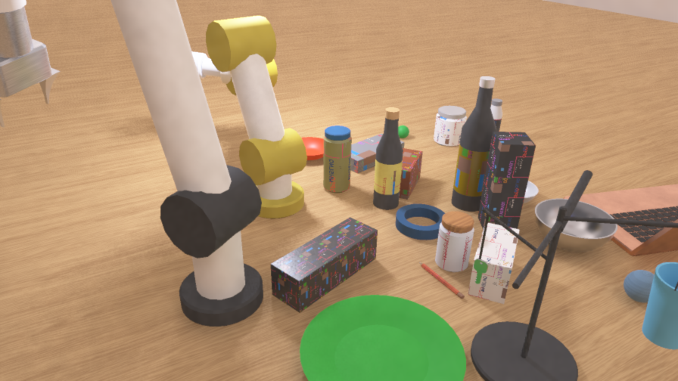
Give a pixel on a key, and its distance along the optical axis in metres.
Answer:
[480, 269], 0.744 metres

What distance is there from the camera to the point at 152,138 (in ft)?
4.924

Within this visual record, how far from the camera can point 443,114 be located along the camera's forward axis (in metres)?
1.452

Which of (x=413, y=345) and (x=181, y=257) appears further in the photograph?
(x=181, y=257)

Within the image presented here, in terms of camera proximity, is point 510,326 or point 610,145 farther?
point 610,145

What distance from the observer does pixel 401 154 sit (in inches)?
43.61

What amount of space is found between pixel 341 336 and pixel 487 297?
10.86 inches

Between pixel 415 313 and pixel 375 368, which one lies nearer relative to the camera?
pixel 375 368

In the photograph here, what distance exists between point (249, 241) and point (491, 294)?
1.584ft

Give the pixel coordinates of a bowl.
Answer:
[575, 228]

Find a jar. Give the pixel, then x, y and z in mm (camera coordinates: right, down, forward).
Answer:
(455, 241), at (212, 93, 920)

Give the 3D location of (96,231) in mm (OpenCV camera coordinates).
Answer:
(-509, 86, 1059)

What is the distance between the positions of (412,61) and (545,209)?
4.707ft

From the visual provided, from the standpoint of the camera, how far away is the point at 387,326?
825mm

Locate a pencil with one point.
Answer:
[443,280]

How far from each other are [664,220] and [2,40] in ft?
4.340

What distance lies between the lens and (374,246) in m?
0.971

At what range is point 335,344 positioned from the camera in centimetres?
78.6

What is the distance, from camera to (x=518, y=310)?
2.854 feet

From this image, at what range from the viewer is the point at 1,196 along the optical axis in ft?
3.881

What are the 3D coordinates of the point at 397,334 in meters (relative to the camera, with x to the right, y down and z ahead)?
(0.094, 0.231, 0.808)
